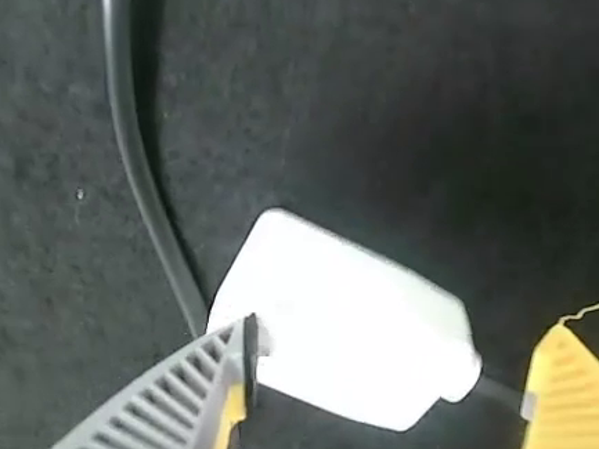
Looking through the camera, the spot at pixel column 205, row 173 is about 0.127 m away.
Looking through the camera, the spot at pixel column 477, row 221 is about 0.131 m away.
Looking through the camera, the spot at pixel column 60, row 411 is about 0.165 m away.
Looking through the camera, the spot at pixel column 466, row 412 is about 0.159 m away.
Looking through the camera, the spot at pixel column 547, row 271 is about 0.136 m away.
